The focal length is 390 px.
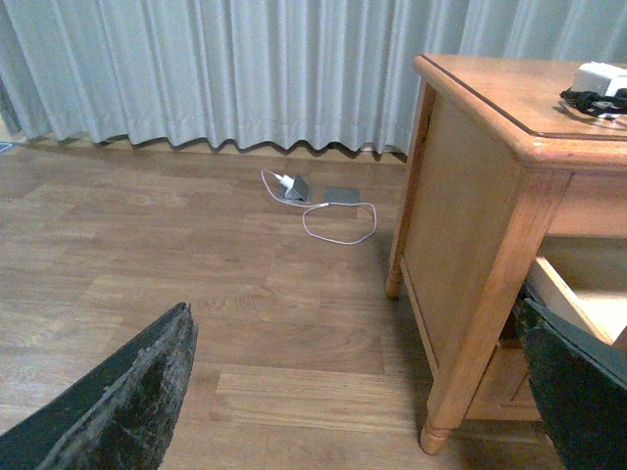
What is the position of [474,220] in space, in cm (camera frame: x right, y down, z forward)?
(17.9, -2.2, 43.3)

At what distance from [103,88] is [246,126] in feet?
1.928

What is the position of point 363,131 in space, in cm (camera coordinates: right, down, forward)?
(21.2, -45.7, 163.6)

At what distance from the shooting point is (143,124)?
1.619 meters

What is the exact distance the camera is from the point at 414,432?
646 millimetres

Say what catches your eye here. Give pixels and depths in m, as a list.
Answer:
- black charger [584, 98]: 0.325 m

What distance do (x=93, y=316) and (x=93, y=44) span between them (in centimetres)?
115.0

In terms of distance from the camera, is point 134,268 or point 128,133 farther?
point 128,133

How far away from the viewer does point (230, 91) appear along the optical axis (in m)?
1.528

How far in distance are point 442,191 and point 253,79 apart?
1.160 metres

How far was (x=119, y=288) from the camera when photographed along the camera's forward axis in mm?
934

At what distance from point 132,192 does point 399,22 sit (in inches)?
43.82

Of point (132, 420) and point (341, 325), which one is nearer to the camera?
point (132, 420)

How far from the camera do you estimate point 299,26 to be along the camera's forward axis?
1394 mm

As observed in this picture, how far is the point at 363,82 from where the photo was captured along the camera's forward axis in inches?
59.91

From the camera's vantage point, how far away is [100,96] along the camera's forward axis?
1.577 m

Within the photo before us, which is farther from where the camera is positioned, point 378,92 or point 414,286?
point 378,92

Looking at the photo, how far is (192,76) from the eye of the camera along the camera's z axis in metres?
1.501
